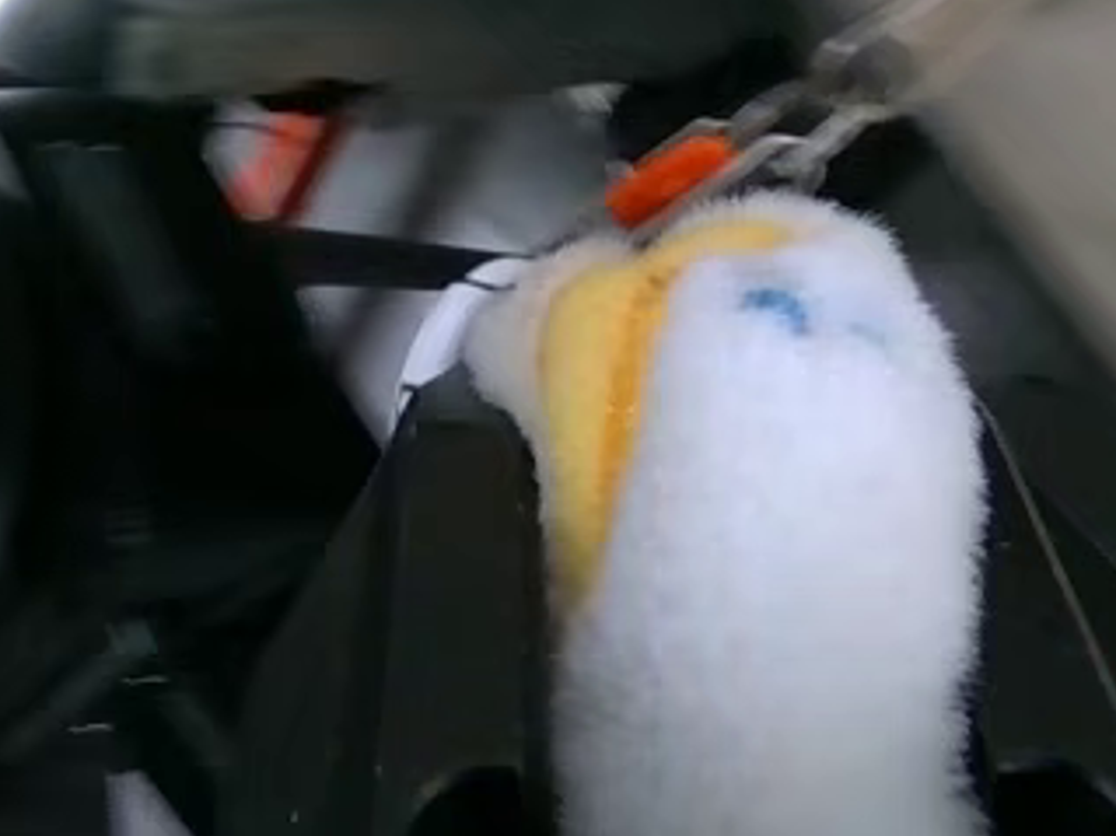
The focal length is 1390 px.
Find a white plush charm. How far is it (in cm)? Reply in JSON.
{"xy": [739, 400], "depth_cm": 6.8}
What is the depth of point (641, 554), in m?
0.066
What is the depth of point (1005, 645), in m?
0.064
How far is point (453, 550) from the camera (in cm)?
6.9
